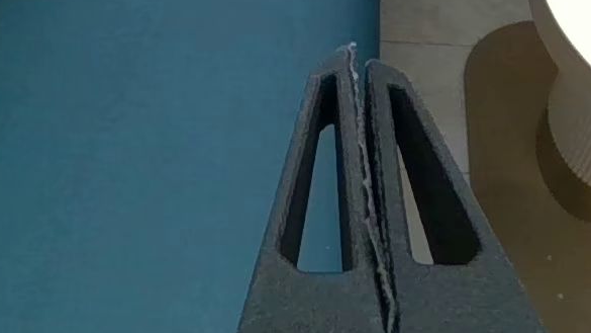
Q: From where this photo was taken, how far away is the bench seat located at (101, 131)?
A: Maybe 68 cm.
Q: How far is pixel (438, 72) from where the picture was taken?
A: 139 cm from the camera.
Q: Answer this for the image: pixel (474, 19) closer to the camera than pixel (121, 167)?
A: no
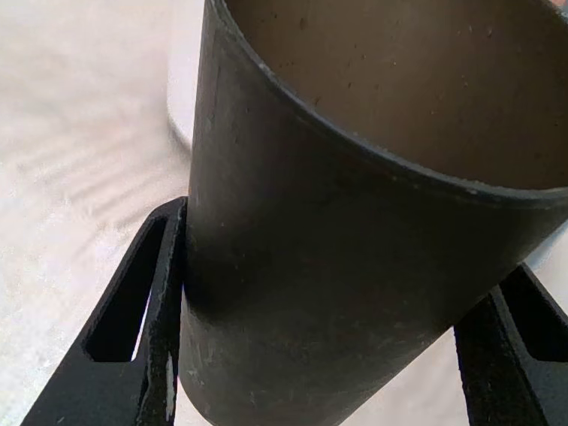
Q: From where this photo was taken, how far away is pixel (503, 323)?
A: Maybe 11 cm.
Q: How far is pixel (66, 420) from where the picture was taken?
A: 9 cm from the camera.
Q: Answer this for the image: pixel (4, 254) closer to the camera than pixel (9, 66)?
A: yes
